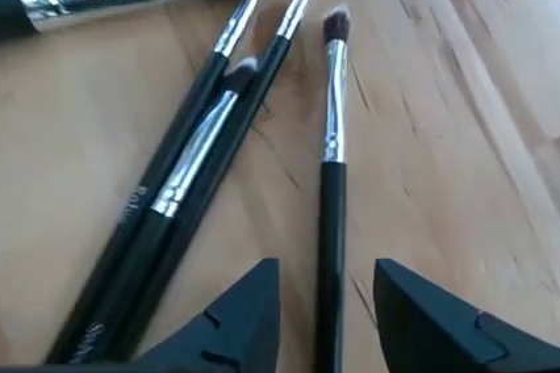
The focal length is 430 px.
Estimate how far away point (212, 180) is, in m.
0.121
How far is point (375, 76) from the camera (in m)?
0.140
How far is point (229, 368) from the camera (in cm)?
5.6
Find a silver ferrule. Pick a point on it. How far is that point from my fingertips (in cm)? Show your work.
Where the fingertips would meet: at (334, 275), depth: about 10.9 cm
Silver ferrule: at (175, 188), depth: about 11.7 cm
Forward = object depth - fingertip depth = 11.7 - 10.9 = 0.8 cm
Right of the fingertips: about -4.3 cm
Down from the fingertips: about -2.2 cm
Distance = sqrt(forward^2 + right^2 + down^2) = sqrt(0.8^2 + (-4.3)^2 + (-2.2)^2) = 4.9 cm
